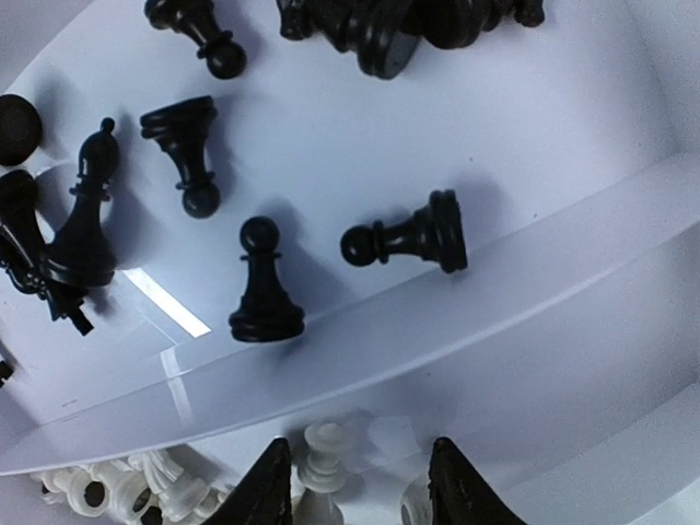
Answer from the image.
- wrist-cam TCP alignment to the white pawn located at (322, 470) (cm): 1.1 left and 0.2 down
